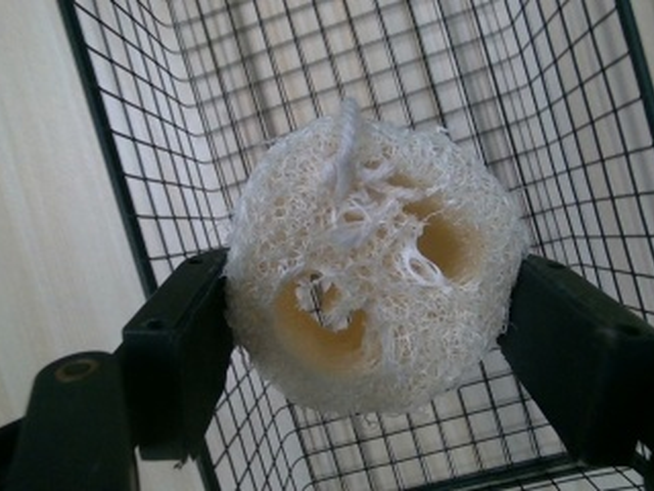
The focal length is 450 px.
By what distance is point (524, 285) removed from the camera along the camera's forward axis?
0.281ft

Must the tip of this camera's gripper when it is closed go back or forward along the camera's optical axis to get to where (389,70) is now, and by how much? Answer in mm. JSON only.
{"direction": "forward", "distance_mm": 82}

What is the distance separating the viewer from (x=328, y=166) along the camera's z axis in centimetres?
7.2

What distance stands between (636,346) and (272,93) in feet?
0.57

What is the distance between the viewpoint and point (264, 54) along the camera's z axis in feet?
0.66

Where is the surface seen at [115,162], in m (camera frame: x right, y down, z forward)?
(-0.061, -0.024, 0.127)

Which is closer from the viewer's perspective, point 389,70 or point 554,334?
point 554,334

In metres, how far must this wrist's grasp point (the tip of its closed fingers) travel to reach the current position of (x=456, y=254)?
0.04

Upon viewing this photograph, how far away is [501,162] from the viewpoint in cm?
19.2

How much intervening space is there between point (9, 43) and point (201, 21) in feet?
0.32

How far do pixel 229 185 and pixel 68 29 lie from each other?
92 millimetres

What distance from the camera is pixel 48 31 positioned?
0.21 meters

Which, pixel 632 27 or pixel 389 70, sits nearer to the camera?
pixel 632 27

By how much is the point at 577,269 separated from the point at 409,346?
149 mm

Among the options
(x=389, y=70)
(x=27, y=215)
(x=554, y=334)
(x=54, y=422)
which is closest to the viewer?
(x=54, y=422)

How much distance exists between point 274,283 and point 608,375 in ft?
0.17

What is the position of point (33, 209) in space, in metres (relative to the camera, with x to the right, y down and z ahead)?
(-0.144, -0.018, 0.215)

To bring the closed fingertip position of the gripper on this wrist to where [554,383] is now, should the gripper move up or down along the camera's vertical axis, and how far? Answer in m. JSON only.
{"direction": "down", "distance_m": 0.017}

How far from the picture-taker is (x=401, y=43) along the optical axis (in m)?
0.19

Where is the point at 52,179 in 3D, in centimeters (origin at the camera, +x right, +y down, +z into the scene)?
(-13.3, -3.2, 21.3)

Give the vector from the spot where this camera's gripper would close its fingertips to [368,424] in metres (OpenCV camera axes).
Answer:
(0.011, 0.075, 0.091)

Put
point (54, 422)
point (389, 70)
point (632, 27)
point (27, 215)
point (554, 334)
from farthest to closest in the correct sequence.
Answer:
1. point (27, 215)
2. point (389, 70)
3. point (632, 27)
4. point (554, 334)
5. point (54, 422)

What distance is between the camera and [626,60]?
18.5cm

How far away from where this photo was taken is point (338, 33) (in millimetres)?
196

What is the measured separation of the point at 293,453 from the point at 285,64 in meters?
0.18

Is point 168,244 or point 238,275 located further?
point 168,244

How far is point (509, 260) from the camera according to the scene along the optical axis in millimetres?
81
